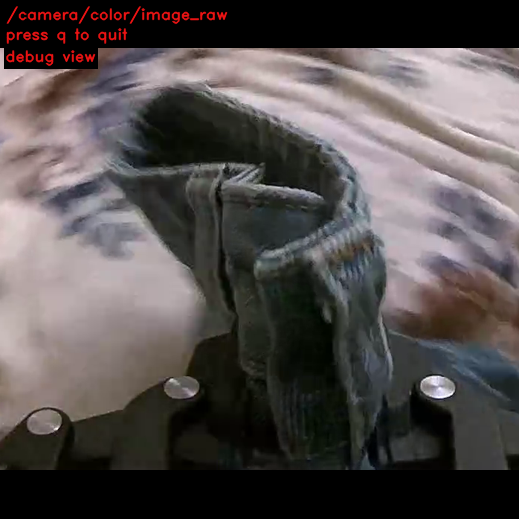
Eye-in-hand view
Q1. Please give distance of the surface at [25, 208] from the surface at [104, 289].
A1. 3.5 inches.

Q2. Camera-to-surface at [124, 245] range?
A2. 11.9 inches.

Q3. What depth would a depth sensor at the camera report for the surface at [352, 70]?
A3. 17.2 inches.

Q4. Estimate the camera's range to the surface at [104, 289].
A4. 11.2 inches.

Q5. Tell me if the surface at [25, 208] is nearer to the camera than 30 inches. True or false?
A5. True.

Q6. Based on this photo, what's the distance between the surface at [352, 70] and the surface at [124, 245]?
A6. 11.6 inches.

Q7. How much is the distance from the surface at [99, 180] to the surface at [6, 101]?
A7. 4.9 inches.

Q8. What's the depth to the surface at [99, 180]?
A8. 12.7 inches.

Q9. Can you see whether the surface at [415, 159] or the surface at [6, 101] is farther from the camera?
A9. The surface at [415, 159].

